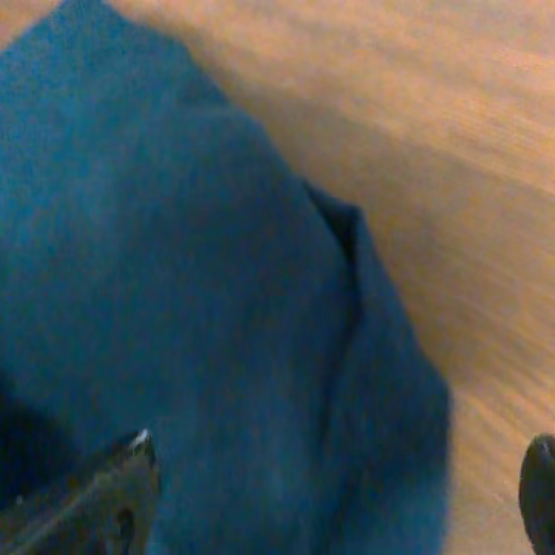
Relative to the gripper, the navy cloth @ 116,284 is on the left.
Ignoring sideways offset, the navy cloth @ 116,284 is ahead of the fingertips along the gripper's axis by 0.109 m.
